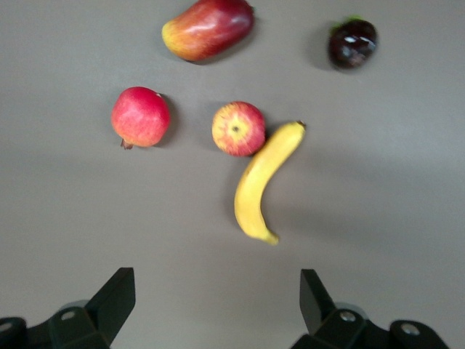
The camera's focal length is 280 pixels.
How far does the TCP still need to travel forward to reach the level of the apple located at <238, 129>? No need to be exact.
Still 21 centimeters.
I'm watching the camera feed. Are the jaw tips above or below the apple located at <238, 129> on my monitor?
The jaw tips appear below the apple located at <238, 129> in the picture.
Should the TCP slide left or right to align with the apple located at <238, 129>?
Right, I think.
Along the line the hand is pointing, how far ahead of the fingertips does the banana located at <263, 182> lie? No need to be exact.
Roughly 24 centimeters.
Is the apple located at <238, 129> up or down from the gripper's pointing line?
Shift up.
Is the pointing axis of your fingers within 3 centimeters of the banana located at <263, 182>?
No
